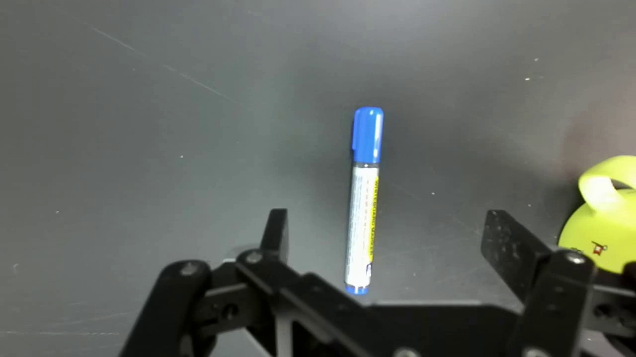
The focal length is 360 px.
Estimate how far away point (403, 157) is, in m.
0.254
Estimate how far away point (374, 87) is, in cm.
24.8
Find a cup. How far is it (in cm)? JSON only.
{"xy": [603, 232], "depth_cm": 21.7}
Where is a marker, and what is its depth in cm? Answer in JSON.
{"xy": [365, 208], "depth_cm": 24.7}
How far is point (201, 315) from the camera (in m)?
0.105
